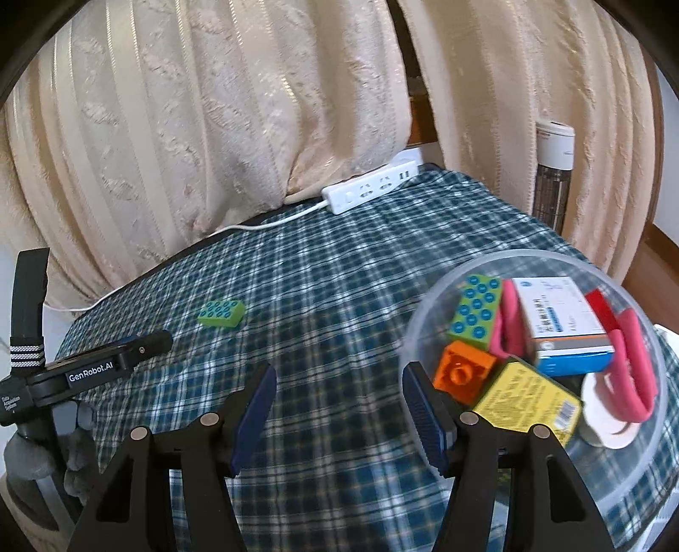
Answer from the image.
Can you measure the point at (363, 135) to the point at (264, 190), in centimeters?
20.3

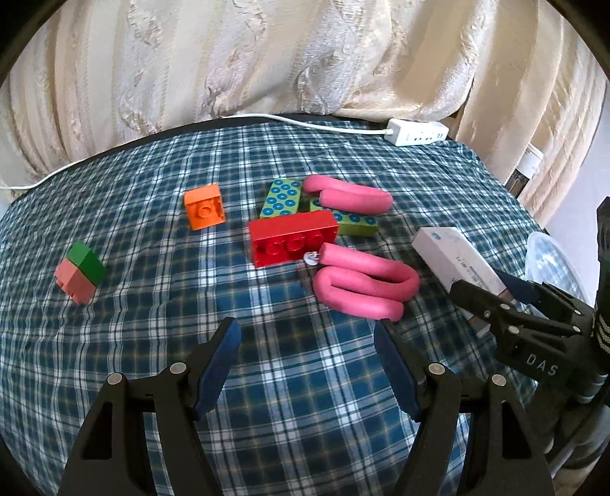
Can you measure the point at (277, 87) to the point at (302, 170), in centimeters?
19.4

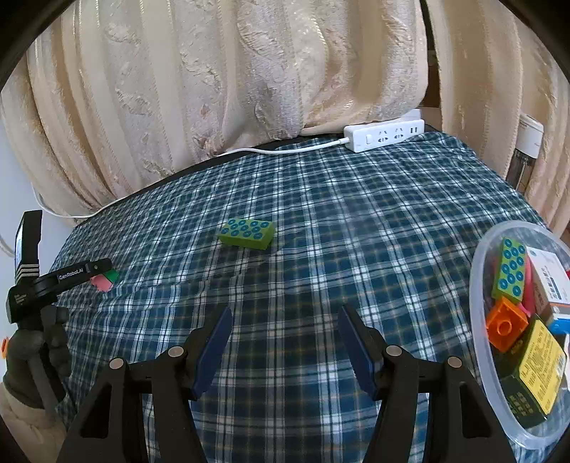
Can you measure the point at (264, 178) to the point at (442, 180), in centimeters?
27.9

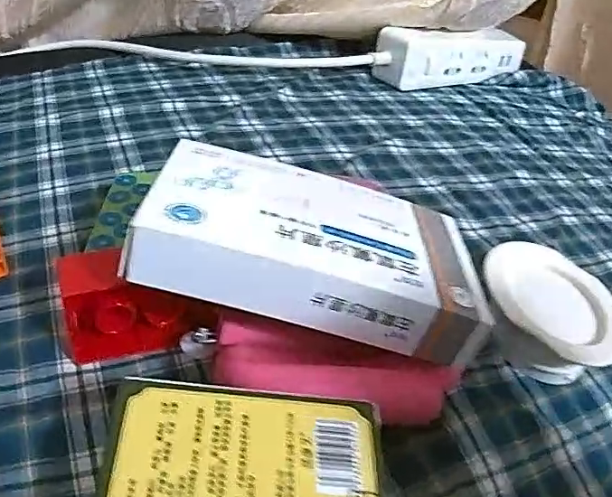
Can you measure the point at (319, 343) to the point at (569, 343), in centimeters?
9.8

